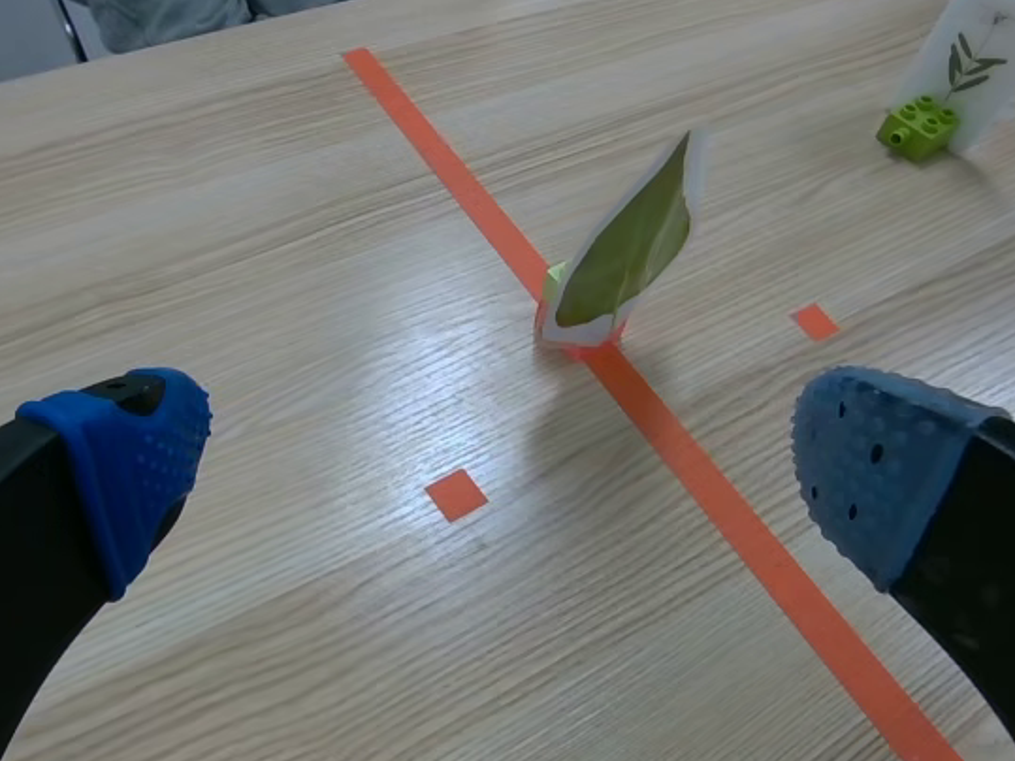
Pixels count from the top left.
- Tell me the width of the green brick seen at [916, 129] in the real world. Give it in inches.
- Approx. 1.5 inches
- depth of the green brick seen at [916, 129]
Give it in inches.
- Approx. 17.1 inches
